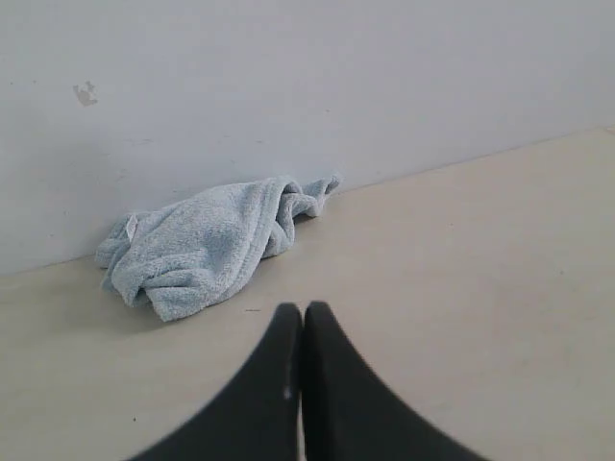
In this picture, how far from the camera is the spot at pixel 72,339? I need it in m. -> 0.534
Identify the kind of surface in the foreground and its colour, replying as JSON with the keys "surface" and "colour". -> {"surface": "smooth flat surface, like a tabletop", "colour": "light tan"}
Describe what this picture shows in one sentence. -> A crumpled pale blue-grey towel lies on a light tan surface against a pale wall, with the dark, pointed tip of a gripper in the foreground.
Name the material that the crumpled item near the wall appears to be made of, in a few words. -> Soft, fluffy fabric, like terry cloth
